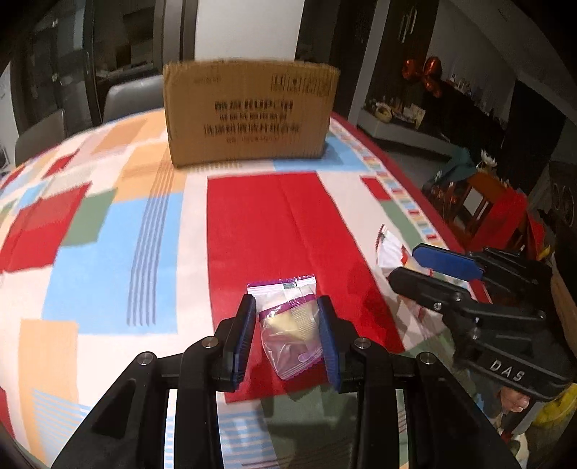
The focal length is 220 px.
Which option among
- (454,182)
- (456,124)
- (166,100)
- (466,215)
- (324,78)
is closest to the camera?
(166,100)

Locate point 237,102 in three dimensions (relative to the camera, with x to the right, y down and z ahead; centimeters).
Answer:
(-6.2, -18.2, 23.6)

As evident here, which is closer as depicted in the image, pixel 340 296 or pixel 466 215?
pixel 340 296

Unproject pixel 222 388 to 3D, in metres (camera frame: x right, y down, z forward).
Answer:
(-0.023, 0.052, 0.066)

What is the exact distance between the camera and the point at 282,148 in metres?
0.310

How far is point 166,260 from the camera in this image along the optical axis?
7.63 inches

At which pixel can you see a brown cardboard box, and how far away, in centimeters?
[248,115], 25.5 centimeters

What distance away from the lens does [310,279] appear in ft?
0.456

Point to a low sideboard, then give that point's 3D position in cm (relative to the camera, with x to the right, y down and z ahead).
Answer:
[407,126], at (133.3, -130.3, 191.9)

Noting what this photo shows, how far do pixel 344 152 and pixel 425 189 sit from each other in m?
0.281

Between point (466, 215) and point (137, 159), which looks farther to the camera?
point (466, 215)

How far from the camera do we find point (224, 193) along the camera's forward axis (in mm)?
265

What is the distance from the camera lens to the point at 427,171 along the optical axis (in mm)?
2148

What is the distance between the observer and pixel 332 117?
20.66 inches

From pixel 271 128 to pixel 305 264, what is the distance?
197mm

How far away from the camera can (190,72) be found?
18.6cm

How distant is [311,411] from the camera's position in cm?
12.9

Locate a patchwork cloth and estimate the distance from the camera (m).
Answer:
(108, 253), 0.186 m

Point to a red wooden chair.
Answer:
[498, 213]

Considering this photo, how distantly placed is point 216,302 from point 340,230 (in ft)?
0.509

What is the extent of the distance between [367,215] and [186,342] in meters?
0.250
